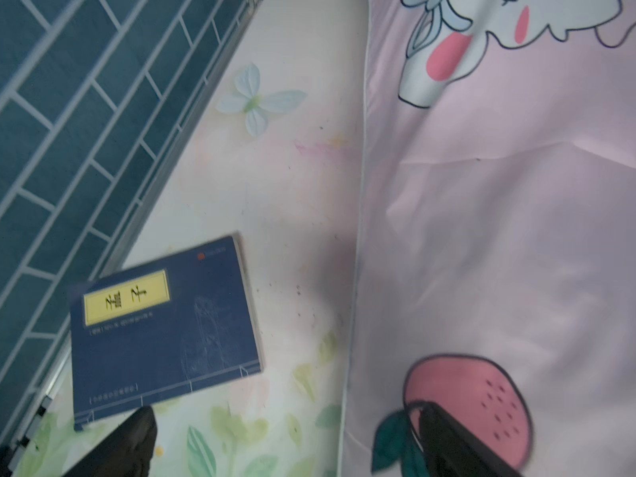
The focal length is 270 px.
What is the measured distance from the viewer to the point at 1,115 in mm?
209

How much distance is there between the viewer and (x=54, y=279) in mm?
286

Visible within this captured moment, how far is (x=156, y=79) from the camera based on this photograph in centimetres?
35.9

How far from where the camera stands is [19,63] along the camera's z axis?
214 mm

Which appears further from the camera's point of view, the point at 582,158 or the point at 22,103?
the point at 22,103

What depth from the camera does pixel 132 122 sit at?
340 millimetres

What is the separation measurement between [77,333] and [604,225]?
0.443m

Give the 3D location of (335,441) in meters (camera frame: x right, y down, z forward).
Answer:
(0.015, 0.175, 0.239)

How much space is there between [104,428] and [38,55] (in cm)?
34.3

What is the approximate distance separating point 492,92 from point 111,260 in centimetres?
45.6

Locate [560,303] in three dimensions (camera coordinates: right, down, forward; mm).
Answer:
(112, 29, 137)

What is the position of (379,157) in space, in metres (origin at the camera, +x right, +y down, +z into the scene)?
(0.049, -0.062, 0.231)

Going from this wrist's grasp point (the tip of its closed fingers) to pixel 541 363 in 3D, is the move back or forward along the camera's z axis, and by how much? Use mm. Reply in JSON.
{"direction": "forward", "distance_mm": 38}

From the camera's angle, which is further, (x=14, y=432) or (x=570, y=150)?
(x=14, y=432)

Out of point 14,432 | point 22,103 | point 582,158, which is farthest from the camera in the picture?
point 14,432

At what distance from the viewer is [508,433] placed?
0.409 ft

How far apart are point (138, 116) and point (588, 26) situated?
441 millimetres

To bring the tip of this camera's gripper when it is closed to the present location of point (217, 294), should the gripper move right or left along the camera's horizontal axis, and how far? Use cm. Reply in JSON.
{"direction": "left", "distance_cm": 10.0}

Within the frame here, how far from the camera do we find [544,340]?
13.3 cm

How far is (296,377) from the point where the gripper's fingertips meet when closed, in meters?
0.180

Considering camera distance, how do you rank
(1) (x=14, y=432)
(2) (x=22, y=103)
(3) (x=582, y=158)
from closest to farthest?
(3) (x=582, y=158) < (2) (x=22, y=103) < (1) (x=14, y=432)

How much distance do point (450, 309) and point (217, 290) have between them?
22.1 cm

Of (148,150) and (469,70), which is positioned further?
(148,150)

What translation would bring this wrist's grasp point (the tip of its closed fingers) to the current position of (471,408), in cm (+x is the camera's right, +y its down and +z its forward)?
(8.3, 2.1, 4.0)

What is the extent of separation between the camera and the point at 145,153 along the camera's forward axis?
1.229 ft

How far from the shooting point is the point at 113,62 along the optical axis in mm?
293

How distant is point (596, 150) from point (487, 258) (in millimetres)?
94
